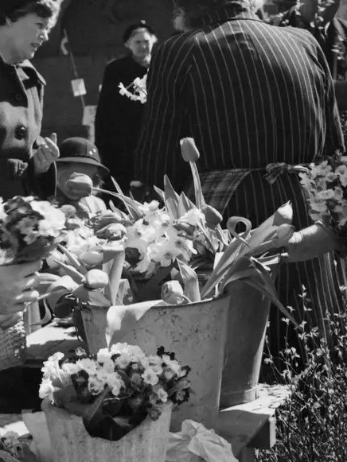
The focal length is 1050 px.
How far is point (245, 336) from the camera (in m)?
2.559
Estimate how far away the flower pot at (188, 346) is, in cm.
221.9
